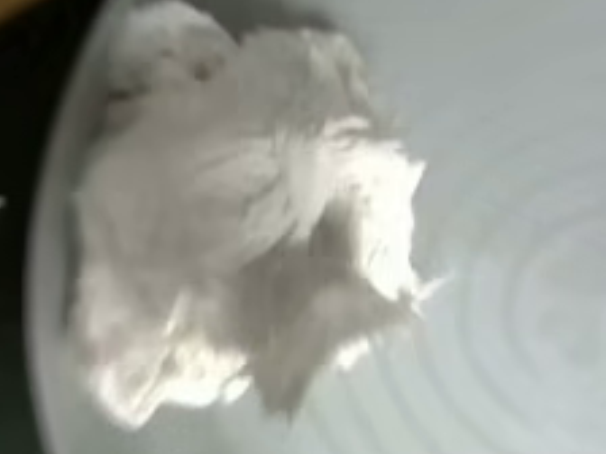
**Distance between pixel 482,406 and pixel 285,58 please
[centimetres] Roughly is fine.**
Around 7 cm.

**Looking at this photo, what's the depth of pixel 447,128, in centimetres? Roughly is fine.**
16 cm from the camera.

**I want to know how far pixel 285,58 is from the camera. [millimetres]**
Somewhere near 149 mm.

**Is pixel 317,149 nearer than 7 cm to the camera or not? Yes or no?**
no

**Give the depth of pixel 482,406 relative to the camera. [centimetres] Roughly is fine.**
It's roughly 17 cm from the lens.

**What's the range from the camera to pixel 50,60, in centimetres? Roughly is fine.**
Around 16 cm.

